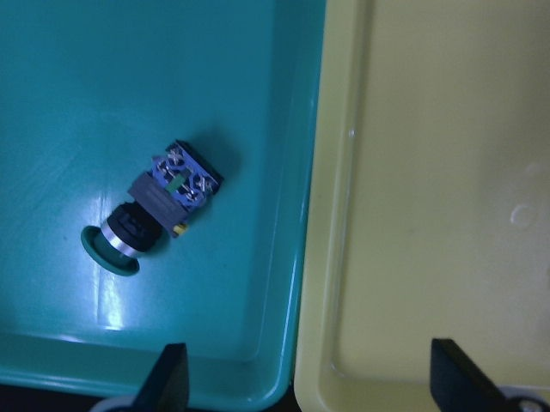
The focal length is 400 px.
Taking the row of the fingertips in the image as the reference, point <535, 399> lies below it.
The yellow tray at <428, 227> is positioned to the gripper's right.
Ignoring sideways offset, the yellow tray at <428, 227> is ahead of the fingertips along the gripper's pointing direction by 9.3 cm.
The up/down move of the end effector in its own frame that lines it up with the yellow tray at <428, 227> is 3.5 cm up.
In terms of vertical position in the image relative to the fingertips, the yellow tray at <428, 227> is further up.
